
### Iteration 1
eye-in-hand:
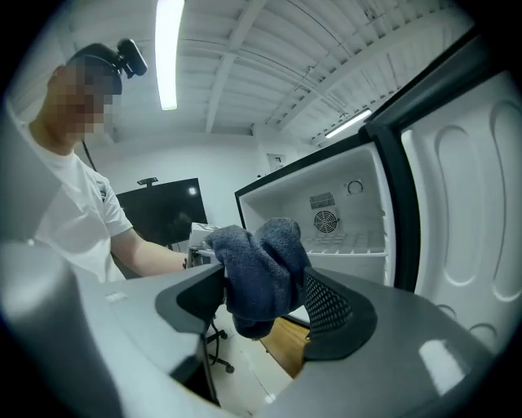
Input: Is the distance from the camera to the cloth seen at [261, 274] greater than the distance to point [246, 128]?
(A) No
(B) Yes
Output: A

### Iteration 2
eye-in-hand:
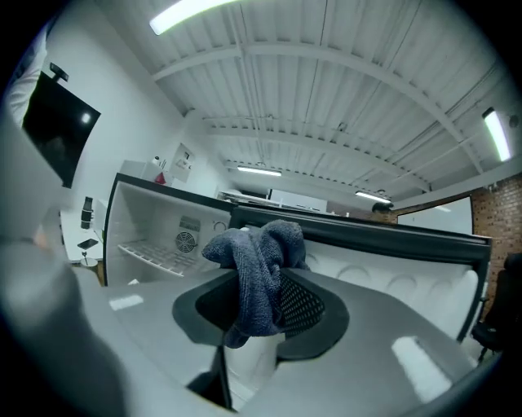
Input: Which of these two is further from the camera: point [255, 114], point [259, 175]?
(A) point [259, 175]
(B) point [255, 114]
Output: A
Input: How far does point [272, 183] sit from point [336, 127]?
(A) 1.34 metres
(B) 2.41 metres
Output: B
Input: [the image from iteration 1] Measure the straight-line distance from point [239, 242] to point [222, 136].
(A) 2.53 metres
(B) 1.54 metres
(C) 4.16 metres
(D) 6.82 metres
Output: A
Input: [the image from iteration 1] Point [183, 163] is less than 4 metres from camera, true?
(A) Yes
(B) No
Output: A

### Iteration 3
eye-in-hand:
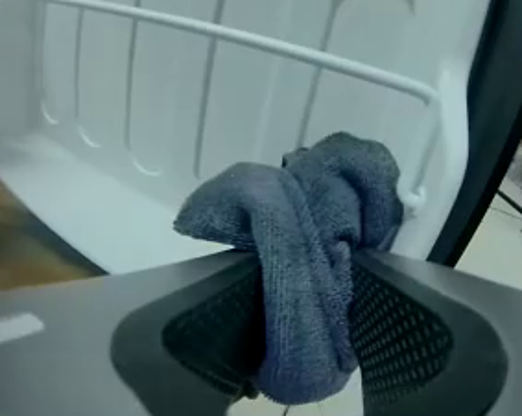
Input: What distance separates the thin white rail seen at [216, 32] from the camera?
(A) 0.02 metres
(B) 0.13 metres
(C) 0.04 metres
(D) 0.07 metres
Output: B
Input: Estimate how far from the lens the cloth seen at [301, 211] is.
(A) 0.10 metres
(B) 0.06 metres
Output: A
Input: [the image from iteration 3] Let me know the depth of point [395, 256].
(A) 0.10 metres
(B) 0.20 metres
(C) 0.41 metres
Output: A
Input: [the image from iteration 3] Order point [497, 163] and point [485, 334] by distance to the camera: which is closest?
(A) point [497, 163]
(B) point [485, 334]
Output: B

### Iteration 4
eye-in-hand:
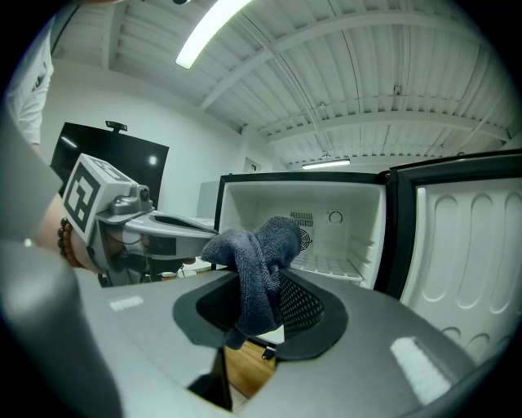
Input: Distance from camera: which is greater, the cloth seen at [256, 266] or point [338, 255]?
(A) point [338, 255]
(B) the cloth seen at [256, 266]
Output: A
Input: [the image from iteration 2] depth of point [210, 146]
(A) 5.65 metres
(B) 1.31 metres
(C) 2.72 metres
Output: C
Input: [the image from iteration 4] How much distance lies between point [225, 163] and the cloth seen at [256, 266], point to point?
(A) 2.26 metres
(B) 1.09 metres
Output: A
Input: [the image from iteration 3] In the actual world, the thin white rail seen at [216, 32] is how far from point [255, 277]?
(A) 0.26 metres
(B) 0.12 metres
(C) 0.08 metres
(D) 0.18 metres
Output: B
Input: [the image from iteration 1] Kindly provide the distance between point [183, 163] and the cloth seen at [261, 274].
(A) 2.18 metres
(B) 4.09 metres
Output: A
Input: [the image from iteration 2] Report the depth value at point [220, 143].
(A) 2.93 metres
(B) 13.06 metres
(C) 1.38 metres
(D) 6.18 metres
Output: A
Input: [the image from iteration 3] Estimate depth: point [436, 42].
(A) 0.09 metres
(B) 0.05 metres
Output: A
